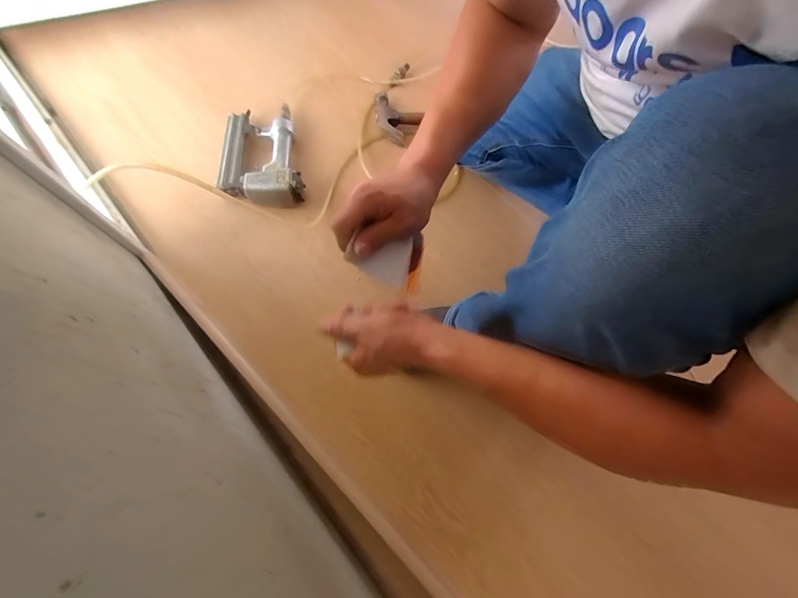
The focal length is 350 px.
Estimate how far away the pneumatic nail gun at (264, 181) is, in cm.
75.7
